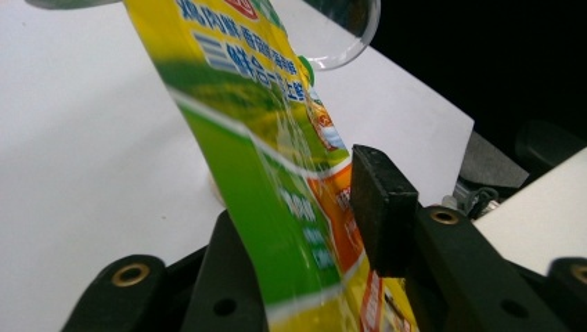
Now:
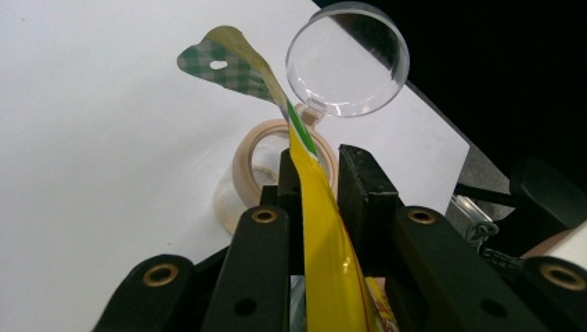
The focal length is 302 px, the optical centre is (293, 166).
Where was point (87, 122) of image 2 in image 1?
[83, 108]
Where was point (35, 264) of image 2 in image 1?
[29, 238]
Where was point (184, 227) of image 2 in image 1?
[179, 202]
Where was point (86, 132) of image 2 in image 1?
[81, 117]
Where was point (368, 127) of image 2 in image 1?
[364, 107]
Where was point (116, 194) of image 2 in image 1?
[111, 172]
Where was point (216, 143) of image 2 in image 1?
hidden
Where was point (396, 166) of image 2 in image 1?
[397, 142]
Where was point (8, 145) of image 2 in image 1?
[7, 130]
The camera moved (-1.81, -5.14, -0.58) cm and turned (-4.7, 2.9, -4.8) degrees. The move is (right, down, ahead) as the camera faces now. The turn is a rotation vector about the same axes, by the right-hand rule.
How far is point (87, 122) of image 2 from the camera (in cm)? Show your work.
Match in image 1: (83, 108)
Lens distortion: small
Corrected for the turn = (83, 108) rotated by (4.7, -2.9, 4.8) degrees = (61, 60)
Parallax in y = 60 − 122 = -62 px
Pixels from centre = 60 − 166 = -106 px
Depth = (focal length × move down − pixels from centre × move ahead) ÷ parallax = (302 × (-5.14) − (-106) × (-0.58)) ÷ (-62) = (-1552.28 − 61.48) ÷ (-62) = -1613.76 ÷ (-62) = 26.0 cm
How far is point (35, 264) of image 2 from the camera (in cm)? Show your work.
Match in image 1: (29, 238)
Lens distortion: small
Corrected for the turn = (29, 238) rotated by (4.7, -2.9, 4.8) degrees = (0, 191)
Parallax in y = 191 − 264 = -73 px
Pixels from centre = 191 − 166 = 25 px
Depth = (focal length × move down − pixels from centre × move ahead) ÷ parallax = (302 × (-5.14) − 25 × (-0.58)) ÷ (-73) = (-1552.28 − (-14.5)) ÷ (-73) = -1537.78 ÷ (-73) = 21.1 cm
